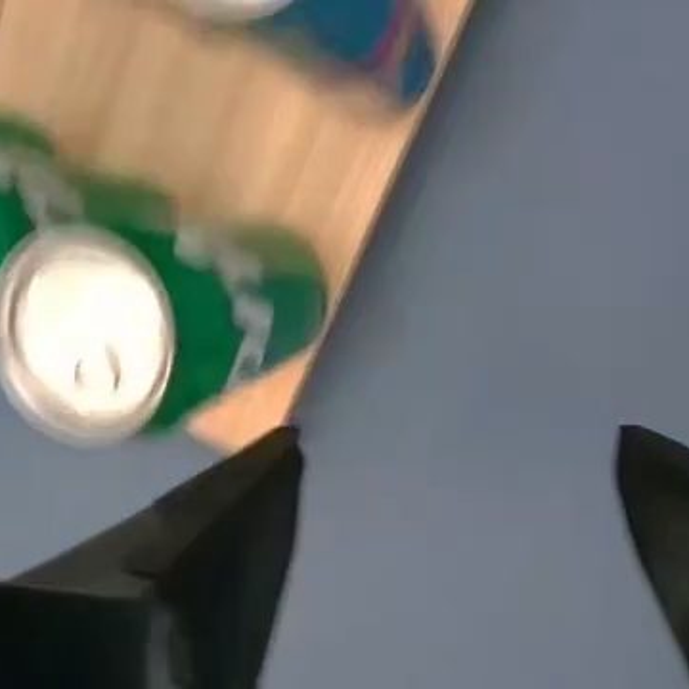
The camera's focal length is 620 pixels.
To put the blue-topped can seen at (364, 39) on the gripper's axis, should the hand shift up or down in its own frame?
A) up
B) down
A
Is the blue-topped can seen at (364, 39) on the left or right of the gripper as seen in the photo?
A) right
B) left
B
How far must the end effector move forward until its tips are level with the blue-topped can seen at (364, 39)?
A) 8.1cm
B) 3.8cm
A
